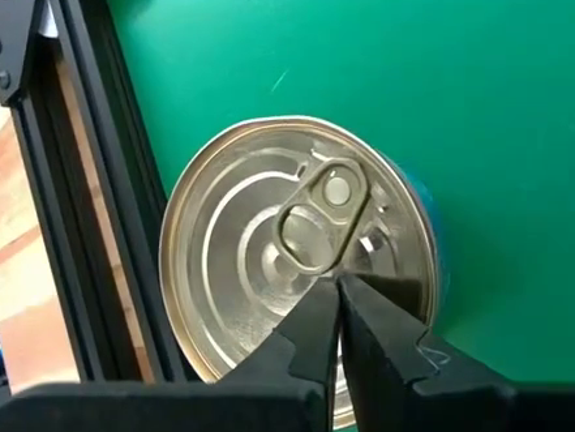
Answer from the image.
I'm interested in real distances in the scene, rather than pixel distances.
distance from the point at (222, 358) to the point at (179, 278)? 1.1 inches
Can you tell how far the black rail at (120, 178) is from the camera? 7.1 inches
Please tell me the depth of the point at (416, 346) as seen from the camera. 2.6 inches
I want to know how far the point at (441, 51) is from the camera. 4.9 inches
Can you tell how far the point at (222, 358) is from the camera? 4.9 inches
